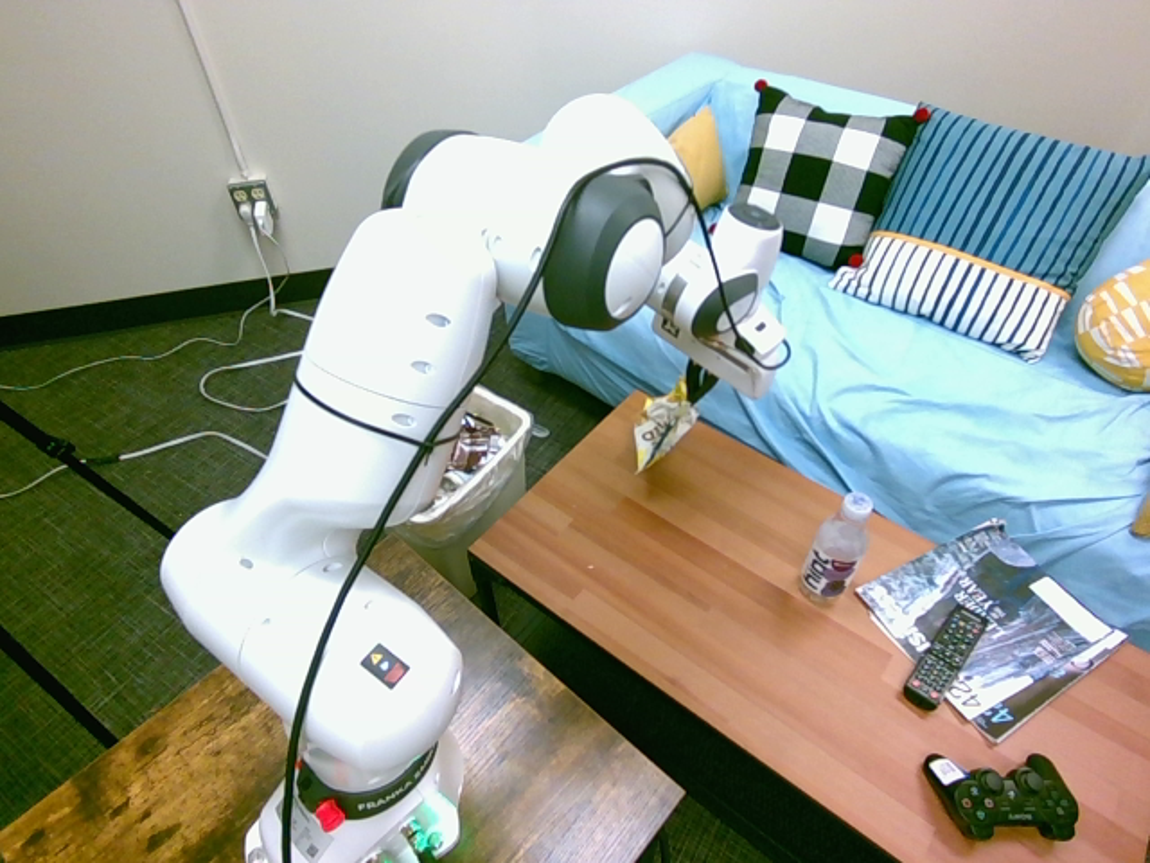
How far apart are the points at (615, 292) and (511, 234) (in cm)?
8.0
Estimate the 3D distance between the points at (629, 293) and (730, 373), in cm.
56.9
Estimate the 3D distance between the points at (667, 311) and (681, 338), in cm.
18.9
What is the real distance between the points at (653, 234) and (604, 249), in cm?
3.9
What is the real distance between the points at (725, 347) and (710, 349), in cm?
2.5
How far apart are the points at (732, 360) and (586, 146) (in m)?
0.52
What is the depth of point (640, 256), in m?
0.45
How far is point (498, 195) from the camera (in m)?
0.47
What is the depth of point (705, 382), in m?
1.06
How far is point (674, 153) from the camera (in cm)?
56.1
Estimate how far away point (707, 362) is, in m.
1.02
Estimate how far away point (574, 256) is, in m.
0.45
